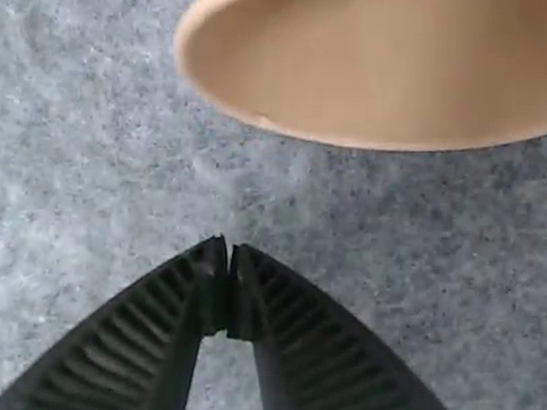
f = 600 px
Can you tell me which is farther away, the spot at [176, 95] or the spot at [298, 346]? Format: JSON
=> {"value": "spot at [176, 95]"}
Is distance camera to the spot at [150, 78] smaller than 2 inches? Format: JSON
=> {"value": false}
how far away is the spot at [298, 217] from the camera in this shot
(Unit: inches) Format: JSON
=> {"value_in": 5.7}
Looking at this photo, what's the depth of the spot at [527, 355]? (Unit: inches) Format: JSON
=> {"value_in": 5.6}
Let me know the depth of the spot at [15, 190]. (Unit: inches) Format: JSON
=> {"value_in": 5.8}
